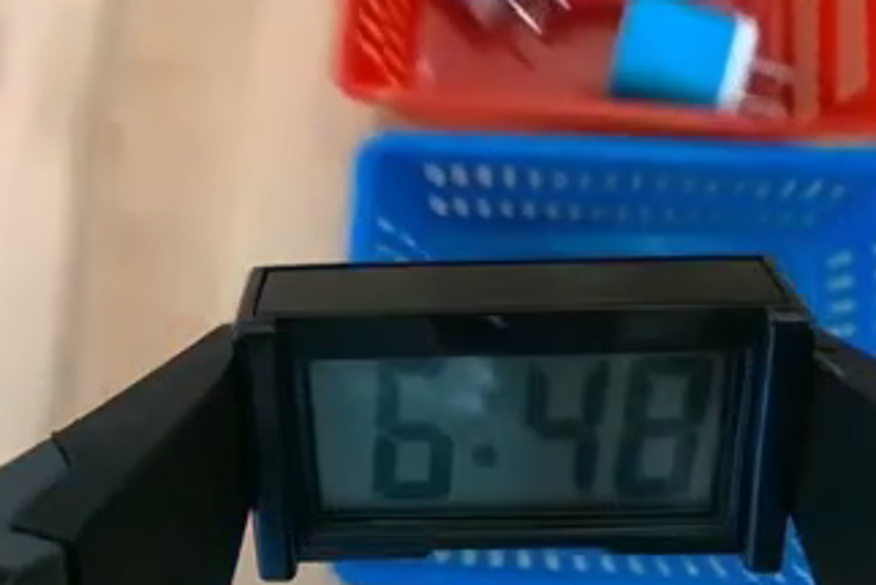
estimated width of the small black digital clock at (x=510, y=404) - 3.2 centimetres
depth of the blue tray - 26.2 centimetres
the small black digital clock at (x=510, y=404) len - 5.8 centimetres
